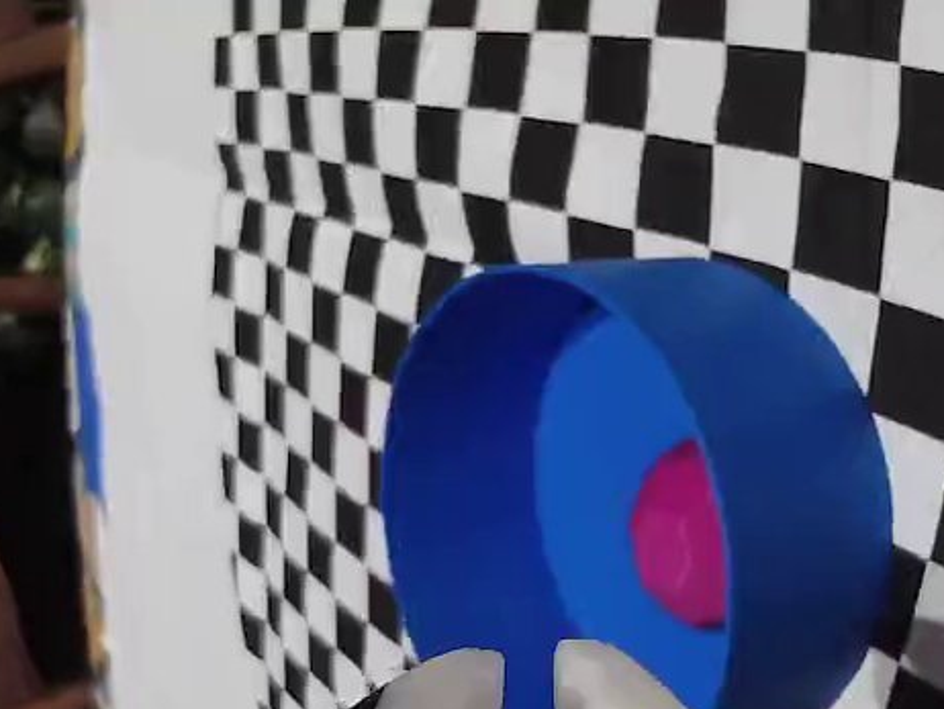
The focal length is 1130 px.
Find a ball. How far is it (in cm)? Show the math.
Location: (679, 534)
Edges: (666, 451), (687, 624)
Span in pixels = √((687 - 666)² + (624 - 451)²) = 174 px
Real span ≈ 3.3 cm
Depth = focal length × real span / span in pixels = 1130 × 3.3 / 174 = 21.4 cm
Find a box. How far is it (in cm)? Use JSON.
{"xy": [787, 442], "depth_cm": 16.3}
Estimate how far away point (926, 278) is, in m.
0.163
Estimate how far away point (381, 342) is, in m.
0.311
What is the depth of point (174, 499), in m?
0.492
